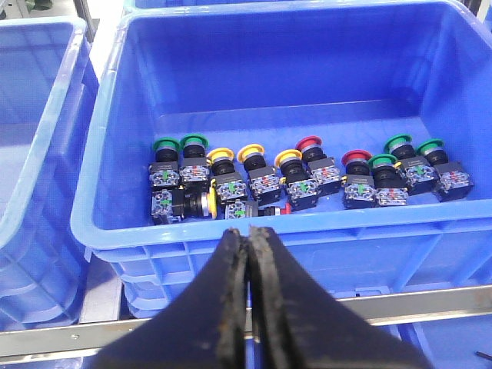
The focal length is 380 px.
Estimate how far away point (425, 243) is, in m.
0.319
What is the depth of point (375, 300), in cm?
38.3
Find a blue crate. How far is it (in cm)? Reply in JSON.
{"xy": [50, 153], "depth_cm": 32.9}
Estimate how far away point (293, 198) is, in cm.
45.2
